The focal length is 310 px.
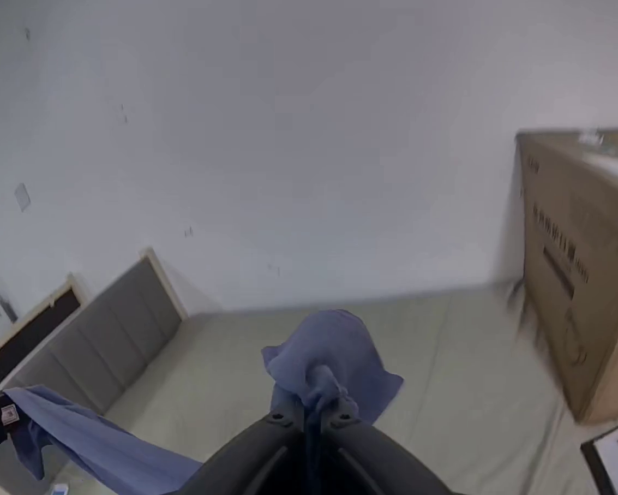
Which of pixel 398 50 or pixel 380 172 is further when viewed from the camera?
pixel 380 172

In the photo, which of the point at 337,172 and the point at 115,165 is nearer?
the point at 337,172

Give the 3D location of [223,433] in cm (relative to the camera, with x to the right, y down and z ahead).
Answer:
(-23.6, 50.5, 72.9)

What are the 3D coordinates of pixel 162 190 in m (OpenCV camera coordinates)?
(-0.605, -0.244, 1.185)

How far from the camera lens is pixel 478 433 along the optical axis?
0.522 m

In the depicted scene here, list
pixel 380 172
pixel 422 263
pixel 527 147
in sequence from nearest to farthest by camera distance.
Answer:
pixel 527 147
pixel 380 172
pixel 422 263

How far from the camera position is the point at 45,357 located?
0.752 m

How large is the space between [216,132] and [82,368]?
3.225 ft

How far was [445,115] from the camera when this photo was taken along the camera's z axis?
80.7 centimetres

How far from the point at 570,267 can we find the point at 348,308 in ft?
2.473

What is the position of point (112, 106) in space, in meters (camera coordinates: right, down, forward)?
(-0.830, -0.615, 1.071)

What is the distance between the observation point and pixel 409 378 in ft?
2.404

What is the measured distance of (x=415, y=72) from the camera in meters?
0.776

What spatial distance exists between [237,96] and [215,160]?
244 mm

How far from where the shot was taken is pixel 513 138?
30.28 inches

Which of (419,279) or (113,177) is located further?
(113,177)

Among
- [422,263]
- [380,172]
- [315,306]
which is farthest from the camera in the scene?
[315,306]

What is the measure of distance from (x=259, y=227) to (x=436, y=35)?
0.874 m

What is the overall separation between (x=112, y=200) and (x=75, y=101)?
53.7 cm

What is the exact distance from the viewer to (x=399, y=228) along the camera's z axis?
1.001m

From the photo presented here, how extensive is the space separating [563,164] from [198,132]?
110.3 centimetres

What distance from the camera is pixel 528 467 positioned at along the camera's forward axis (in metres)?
0.403

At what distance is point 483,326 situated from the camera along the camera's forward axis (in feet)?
2.649
